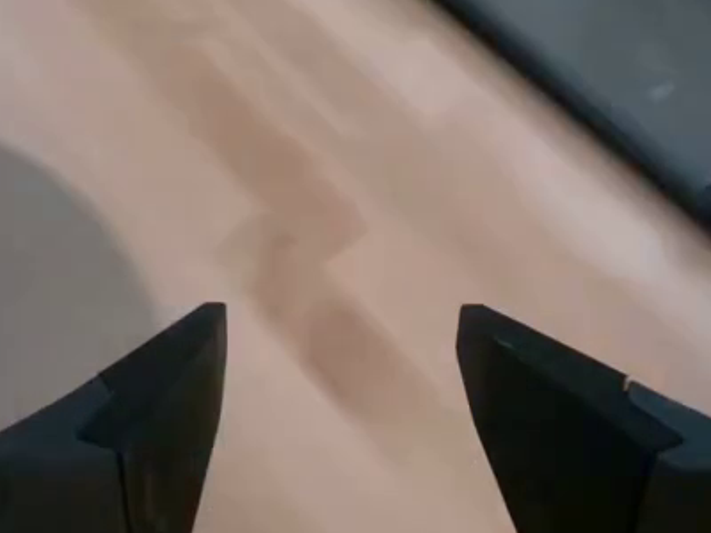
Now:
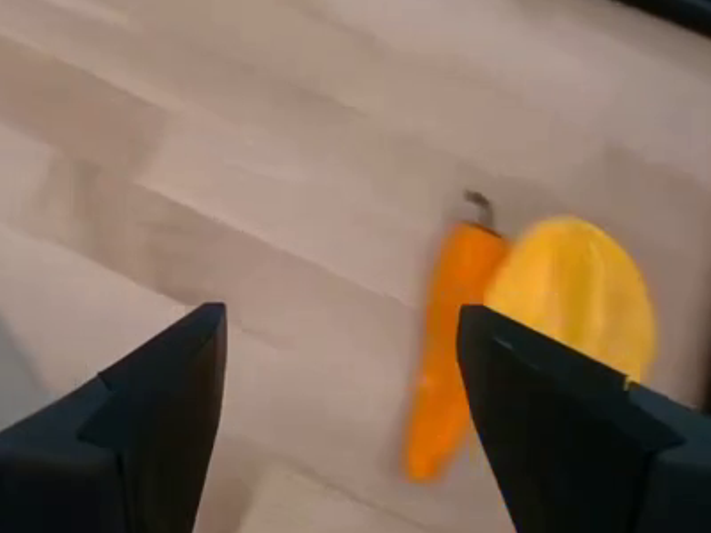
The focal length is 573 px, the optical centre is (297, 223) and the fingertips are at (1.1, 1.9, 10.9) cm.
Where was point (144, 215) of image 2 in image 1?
[320, 293]
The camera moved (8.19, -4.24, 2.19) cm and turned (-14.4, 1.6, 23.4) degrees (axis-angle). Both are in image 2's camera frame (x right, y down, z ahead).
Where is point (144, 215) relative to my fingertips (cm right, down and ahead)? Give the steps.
In image 1: (320, 293)
Lens distortion: small
With the camera's turn undone = (320, 293) rotated by (14.4, -1.6, -23.4) degrees = (301, 140)
Disparity in x = 301 - 144 = 157 px
Pixels from centre = 301 - 297 = 4 px
Depth = (focal length · move right - pixels from centre · move ahead) / disparity = (573 · 8.19 - 4 · 2.19) / 157 = (4692.87 - 8.76) / 157 = 4684.11 / 157 = 29.8 cm
Right of the camera = (x - centre x) · depth / focal length = (144 - 297) · 29.8 / 573 = -8.0 cm
Down from the camera = (y - centre y) · depth / focal length = (215 - 223) · 29.8 / 573 = -0.4 cm
Offset = (right, down, depth) - fingertips = (-8.0, -0.4, 29.8) - (1.1, 1.9, 10.9) = (-9.1, -2.3, 18.9) cm
Between the fingers? no
